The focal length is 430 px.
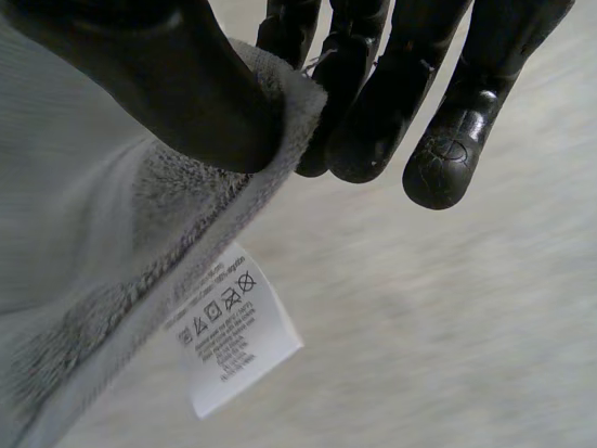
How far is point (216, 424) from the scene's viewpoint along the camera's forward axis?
0.507 metres

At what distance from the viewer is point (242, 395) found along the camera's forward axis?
0.519 m

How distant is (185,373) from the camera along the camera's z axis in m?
0.517

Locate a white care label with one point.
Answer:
(230, 327)

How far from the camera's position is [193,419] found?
19.89 inches

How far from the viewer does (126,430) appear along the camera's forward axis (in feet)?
1.616
